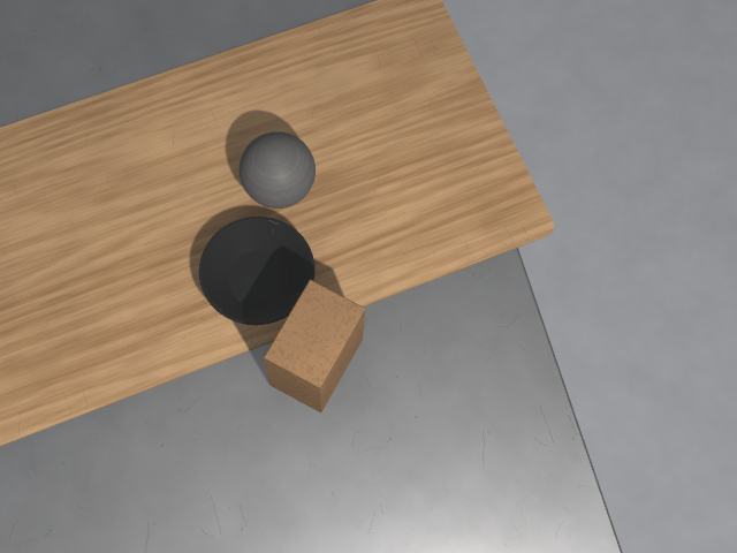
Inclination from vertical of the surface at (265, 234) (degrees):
43
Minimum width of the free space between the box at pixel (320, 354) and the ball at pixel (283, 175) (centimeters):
7.8
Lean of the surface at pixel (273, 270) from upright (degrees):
90
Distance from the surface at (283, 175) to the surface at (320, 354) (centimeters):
14.5
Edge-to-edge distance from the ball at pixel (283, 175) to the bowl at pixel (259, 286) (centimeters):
0.8
